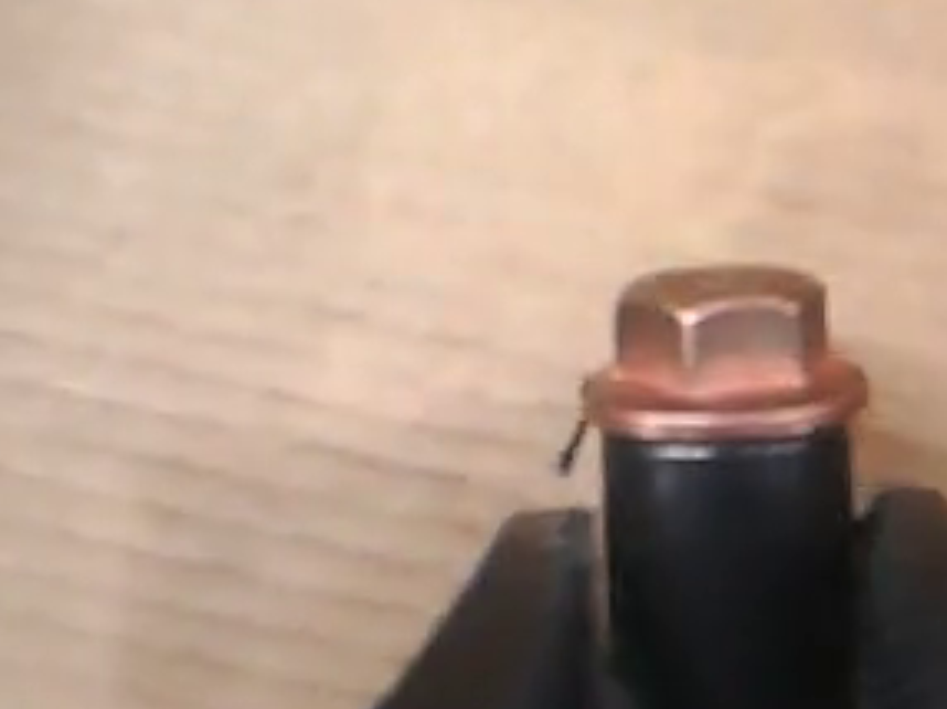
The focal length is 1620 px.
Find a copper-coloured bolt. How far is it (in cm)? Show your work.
Position in the image: (720, 346)
Endpoints: (725, 266), (725, 438)
Span in pixels = 438 - 266 = 172 px
True span ~ 1.2 cm
Depth = focal length * true span / span in pixels = 1620 * 1.2 / 172 = 11.3 cm
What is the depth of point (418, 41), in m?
0.142
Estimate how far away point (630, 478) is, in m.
0.106
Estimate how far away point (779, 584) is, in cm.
10.5
